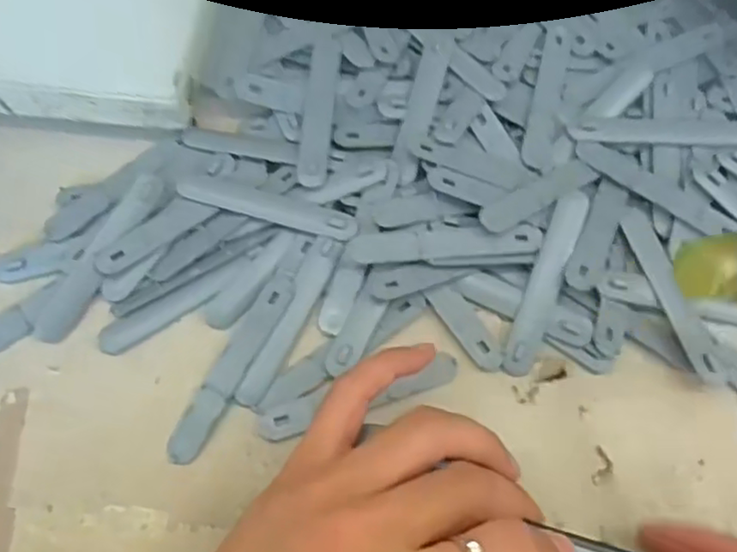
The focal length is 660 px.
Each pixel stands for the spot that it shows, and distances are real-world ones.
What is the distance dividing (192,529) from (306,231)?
14.7 centimetres

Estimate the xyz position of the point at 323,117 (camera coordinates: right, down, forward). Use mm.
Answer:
(-24, -85, 357)

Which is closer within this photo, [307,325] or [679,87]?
[307,325]

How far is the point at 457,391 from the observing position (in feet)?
1.03

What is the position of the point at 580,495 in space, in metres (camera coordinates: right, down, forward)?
(0.094, 0.098, 0.294)

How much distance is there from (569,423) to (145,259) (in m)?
0.22

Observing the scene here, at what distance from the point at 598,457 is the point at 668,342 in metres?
0.07

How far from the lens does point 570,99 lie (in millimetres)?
365

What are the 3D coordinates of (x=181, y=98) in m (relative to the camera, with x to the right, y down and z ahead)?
(-0.097, -0.092, 0.344)

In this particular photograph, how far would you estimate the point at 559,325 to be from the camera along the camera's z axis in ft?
1.04

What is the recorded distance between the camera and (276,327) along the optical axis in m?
0.32

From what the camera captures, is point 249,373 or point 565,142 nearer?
point 249,373

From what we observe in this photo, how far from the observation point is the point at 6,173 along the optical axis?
356 millimetres

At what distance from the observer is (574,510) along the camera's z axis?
0.29m

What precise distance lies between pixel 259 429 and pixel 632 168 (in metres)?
0.23

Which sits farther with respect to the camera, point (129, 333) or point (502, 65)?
point (502, 65)

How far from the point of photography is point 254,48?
0.38 metres

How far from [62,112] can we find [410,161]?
0.19 m

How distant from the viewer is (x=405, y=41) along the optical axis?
1.231 feet

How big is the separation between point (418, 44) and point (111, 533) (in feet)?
0.96

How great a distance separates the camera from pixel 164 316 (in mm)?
325
